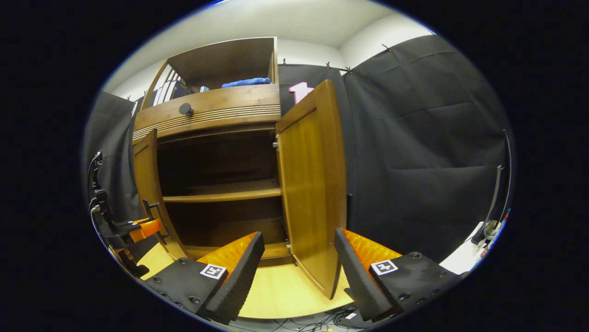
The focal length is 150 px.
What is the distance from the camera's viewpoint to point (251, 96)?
1.306 feet

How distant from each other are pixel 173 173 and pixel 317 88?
0.843 metres

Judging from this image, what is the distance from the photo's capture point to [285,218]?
1.538 feet

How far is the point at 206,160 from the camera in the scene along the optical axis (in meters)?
0.742

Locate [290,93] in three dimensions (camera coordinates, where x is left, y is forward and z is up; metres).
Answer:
(0.038, 1.022, 0.674)

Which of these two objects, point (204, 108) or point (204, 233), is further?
point (204, 233)

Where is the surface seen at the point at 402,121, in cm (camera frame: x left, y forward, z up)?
(-67.1, 69.9, 34.0)

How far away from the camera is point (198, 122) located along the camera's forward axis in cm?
35.4

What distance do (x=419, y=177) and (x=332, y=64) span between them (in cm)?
142.6

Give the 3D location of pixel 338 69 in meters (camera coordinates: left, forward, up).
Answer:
(-0.432, 1.104, 1.127)

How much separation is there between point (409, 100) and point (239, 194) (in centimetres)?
106.2

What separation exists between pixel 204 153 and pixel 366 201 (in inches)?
46.89

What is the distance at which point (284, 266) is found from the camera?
1.696 ft

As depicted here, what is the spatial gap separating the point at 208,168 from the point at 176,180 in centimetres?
22.3

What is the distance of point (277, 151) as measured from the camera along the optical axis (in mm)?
440

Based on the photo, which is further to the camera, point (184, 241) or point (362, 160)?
point (362, 160)

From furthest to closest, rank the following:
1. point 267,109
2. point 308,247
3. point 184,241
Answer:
point 184,241 > point 267,109 > point 308,247

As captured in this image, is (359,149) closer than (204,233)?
No

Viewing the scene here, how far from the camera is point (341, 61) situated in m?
1.157

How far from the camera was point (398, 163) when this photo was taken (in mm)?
767

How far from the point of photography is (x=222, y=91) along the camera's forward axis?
371 millimetres

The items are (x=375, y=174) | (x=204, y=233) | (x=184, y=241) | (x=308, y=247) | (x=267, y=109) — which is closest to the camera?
(x=308, y=247)

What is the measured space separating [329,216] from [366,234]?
1119 mm
